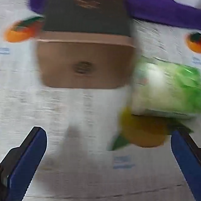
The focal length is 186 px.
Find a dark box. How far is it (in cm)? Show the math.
Position in the image: (85, 27)
Endpoints: (42, 29), (131, 32)
Size in the image = sqrt((131 - 42)^2 + (32 - 29)^2) = 89 px
Physical size: about 6.9 cm
Depth = focal length * physical size / size in the image = 186 * 6.9 / 89 = 14.4 cm
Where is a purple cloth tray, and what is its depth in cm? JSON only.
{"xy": [175, 7], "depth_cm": 23.8}
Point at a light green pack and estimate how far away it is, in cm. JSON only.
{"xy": [169, 91], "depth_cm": 16.8}
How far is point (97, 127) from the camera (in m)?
0.159
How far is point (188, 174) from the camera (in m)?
0.081
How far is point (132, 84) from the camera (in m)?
0.175
